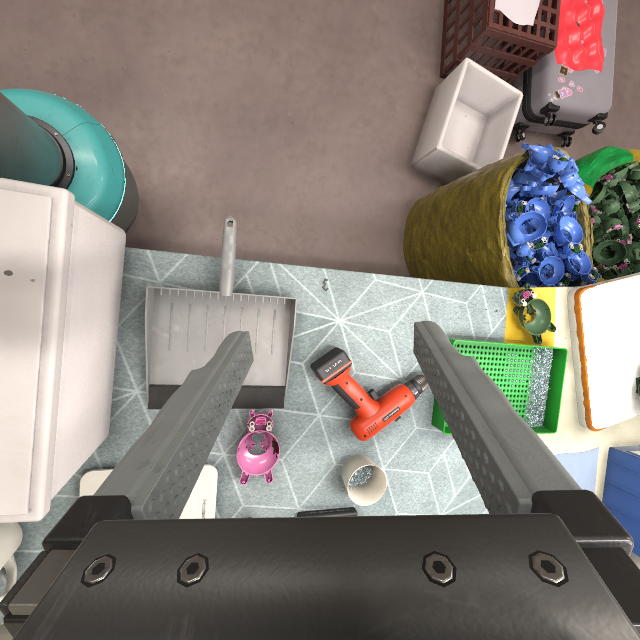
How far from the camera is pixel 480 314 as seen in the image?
2.465 feet

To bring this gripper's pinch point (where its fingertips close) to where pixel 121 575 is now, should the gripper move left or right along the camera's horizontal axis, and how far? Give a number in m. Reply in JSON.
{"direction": "left", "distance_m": 0.036}

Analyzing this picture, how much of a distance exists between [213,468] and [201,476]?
2.4 cm

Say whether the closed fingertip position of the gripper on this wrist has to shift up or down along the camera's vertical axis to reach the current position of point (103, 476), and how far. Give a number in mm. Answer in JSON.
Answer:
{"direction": "down", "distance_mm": 253}

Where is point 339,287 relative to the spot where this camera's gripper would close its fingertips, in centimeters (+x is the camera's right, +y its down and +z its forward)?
(3.3, -7.5, 49.5)

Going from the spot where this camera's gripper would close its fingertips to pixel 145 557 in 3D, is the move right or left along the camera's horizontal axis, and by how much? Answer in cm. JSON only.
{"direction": "left", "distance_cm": 3.4}

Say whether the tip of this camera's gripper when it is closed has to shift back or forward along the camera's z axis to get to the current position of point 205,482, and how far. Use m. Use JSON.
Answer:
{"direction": "forward", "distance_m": 0.438}

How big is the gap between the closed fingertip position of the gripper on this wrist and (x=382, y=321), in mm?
538

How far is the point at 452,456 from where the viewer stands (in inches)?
29.90

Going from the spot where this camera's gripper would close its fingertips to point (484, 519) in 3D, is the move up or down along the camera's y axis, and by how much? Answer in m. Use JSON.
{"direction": "down", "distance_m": 0.022}

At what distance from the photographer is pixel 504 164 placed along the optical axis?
3.059 feet

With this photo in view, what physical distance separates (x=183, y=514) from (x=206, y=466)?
0.09 meters

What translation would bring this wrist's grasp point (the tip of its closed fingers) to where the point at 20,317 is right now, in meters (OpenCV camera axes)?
(-0.316, -0.013, 0.178)

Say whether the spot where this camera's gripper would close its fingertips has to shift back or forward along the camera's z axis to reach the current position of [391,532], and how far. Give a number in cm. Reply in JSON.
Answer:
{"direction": "back", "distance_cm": 11.4}

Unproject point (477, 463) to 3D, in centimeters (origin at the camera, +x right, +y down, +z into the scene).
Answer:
(4.2, 3.9, 9.0)

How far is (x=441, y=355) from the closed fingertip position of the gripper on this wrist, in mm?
57

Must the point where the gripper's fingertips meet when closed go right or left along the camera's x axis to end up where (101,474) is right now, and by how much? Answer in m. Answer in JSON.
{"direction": "left", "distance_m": 0.373}

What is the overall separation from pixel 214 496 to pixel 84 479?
0.703 feet

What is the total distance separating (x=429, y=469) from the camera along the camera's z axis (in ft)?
2.45

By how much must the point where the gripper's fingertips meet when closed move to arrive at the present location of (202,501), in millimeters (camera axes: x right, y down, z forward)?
(-219, 319, 439)
